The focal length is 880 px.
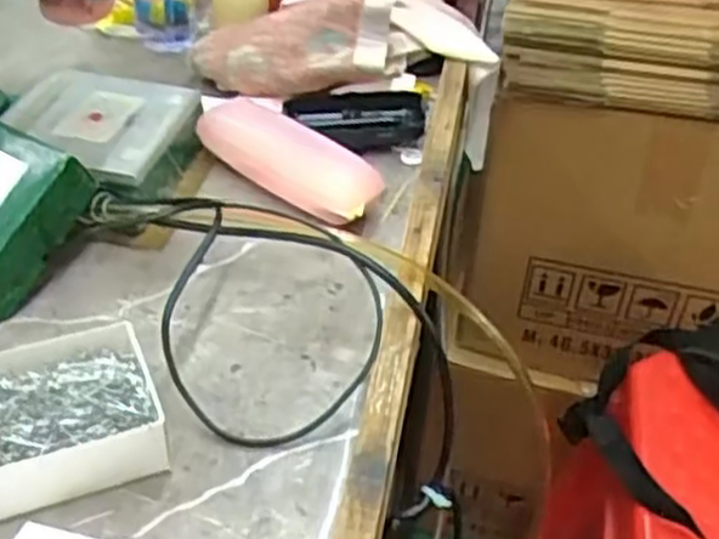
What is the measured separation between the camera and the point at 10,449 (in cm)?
40.4

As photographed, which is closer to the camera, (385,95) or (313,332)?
(313,332)

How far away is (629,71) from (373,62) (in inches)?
8.24

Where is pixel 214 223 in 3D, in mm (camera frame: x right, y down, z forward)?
(-89, -28, 533)

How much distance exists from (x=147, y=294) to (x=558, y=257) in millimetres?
445

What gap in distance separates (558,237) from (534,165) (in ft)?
0.28

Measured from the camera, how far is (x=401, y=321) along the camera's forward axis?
0.51 meters

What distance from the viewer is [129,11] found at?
31.62 inches

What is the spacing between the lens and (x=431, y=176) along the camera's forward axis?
2.012 feet

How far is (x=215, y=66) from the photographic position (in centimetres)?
73.0

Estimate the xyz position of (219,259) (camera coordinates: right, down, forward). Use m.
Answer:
(-0.093, -0.007, 0.577)

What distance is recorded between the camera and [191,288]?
1.817 ft

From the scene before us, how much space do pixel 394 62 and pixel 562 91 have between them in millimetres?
141

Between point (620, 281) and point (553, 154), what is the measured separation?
0.527 ft

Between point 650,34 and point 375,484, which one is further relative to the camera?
point 650,34

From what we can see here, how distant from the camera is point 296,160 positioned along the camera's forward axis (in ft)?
1.98

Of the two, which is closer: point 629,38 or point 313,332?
point 313,332

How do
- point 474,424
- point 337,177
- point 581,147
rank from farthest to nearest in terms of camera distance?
1. point 474,424
2. point 581,147
3. point 337,177

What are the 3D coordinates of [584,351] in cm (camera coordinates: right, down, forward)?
(23.4, 8.6, 92.9)

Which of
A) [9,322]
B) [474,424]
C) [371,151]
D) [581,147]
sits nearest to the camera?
[9,322]

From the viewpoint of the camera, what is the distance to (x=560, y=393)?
94.6cm

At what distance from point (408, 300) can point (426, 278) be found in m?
0.03

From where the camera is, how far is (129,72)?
2.661 feet
